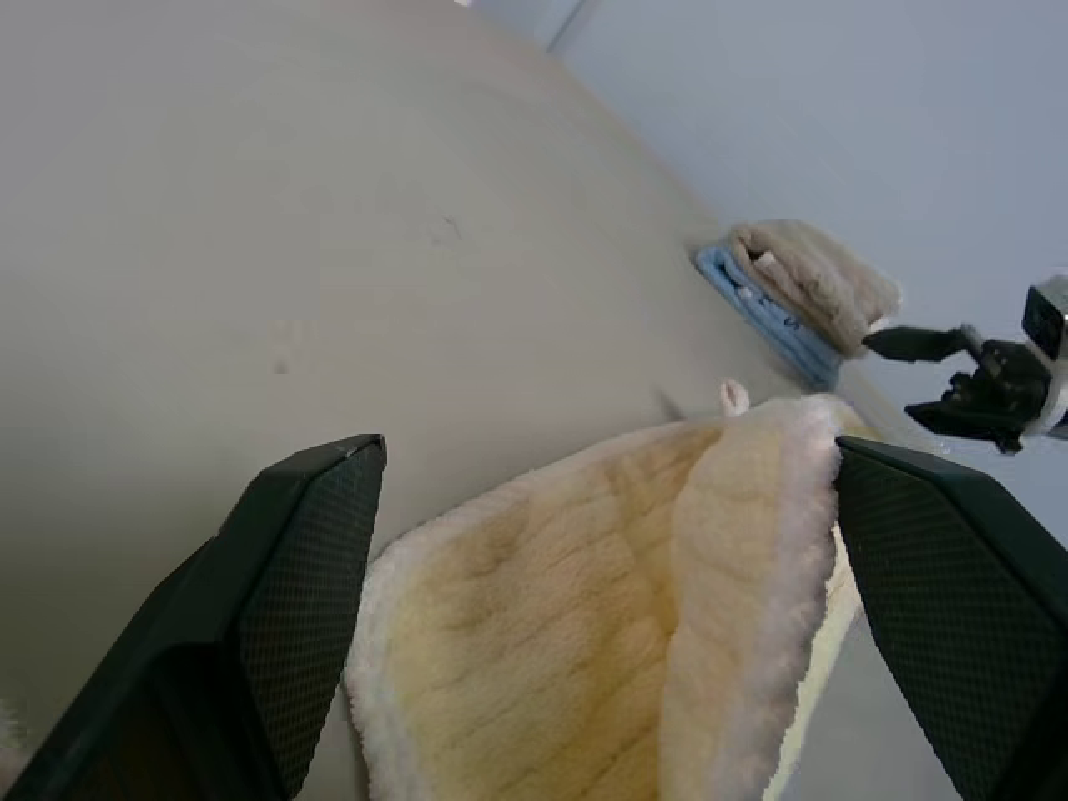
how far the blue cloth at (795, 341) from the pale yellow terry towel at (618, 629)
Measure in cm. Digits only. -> 43.0
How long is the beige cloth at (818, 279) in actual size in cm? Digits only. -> 12.8
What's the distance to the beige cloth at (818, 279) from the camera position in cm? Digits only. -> 51.3
